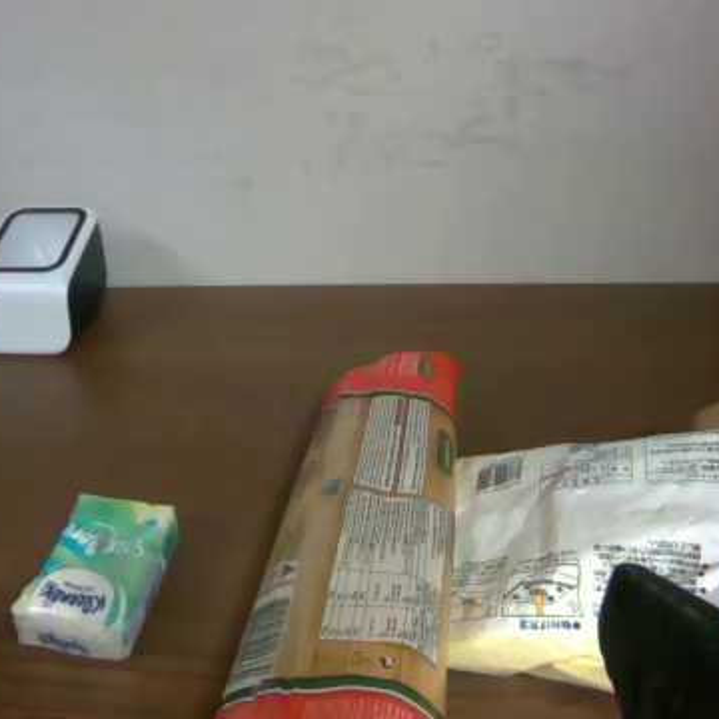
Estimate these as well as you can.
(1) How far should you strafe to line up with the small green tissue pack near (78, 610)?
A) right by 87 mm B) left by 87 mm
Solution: B
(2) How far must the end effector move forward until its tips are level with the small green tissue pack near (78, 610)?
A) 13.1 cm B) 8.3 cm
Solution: A
